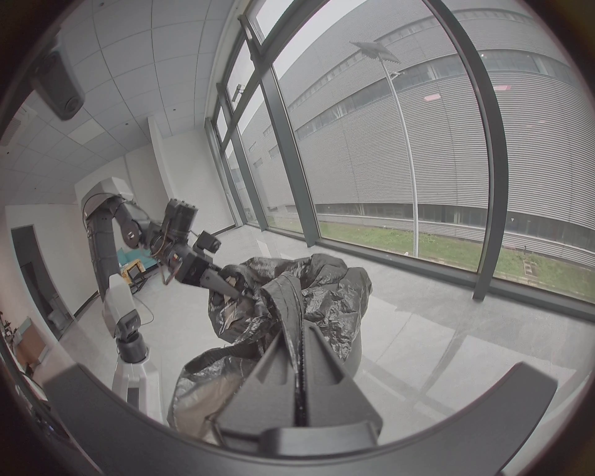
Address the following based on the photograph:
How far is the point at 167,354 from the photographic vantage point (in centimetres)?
74.4
